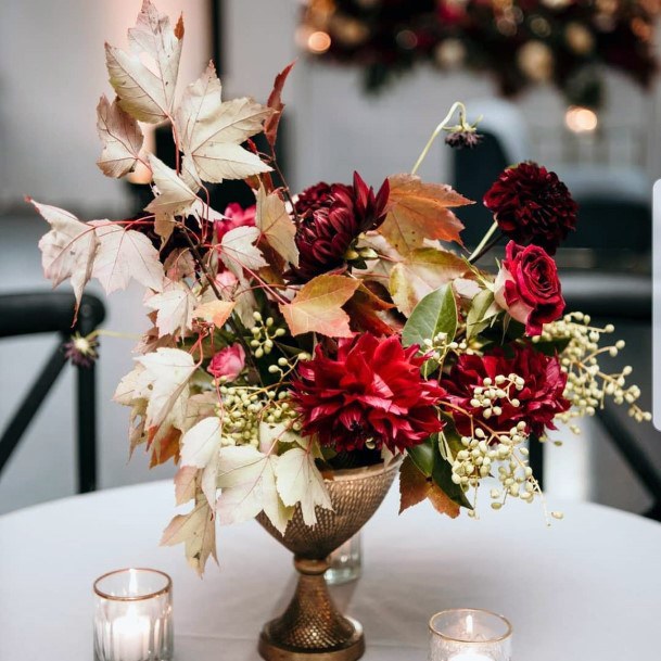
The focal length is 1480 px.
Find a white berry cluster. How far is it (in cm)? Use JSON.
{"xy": [589, 368], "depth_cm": 122.6}
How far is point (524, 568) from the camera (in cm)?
140.6
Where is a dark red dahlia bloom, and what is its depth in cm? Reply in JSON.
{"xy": [367, 395], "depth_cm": 105.8}
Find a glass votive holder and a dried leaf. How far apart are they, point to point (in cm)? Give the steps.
Glass votive holder: pixel (345, 562), depth: about 139.6 cm
Dried leaf: pixel (219, 130), depth: about 108.7 cm
Difference across the image: about 37.9 cm
Depth difference = 139.6 - 108.7 = 30.9 cm
Straight-line distance = sqrt(difference across the image^2 + depth difference^2) = sqrt(37.9^2 + 30.9^2) = 48.9 cm
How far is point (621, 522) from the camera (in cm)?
152.7
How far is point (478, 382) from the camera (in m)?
1.125
